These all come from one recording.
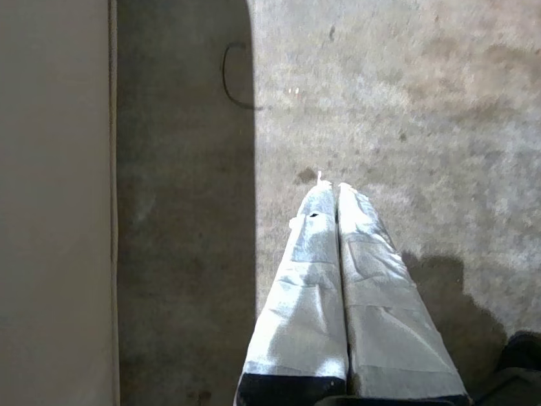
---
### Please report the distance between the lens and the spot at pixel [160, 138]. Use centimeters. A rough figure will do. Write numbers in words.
fifty-seven centimetres

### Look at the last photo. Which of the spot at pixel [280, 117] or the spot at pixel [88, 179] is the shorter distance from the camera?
the spot at pixel [88, 179]

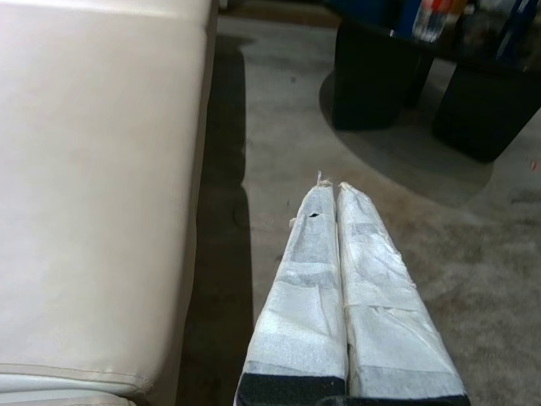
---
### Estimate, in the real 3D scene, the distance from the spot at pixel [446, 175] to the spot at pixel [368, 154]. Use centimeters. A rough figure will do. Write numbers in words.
twenty-six centimetres

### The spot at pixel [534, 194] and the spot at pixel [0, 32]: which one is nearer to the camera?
the spot at pixel [0, 32]

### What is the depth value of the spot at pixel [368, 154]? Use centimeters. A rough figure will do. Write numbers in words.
one hundred thirty-three centimetres

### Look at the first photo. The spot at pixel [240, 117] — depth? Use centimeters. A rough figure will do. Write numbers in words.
fifty-seven centimetres

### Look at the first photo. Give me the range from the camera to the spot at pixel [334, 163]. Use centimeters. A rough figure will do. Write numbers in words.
fifty-six centimetres

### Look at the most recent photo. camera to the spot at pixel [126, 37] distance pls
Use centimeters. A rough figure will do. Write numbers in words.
seventy-four centimetres

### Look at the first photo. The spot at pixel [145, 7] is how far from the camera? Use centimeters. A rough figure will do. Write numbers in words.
fifty-seven centimetres

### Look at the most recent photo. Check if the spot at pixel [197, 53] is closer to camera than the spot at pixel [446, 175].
yes

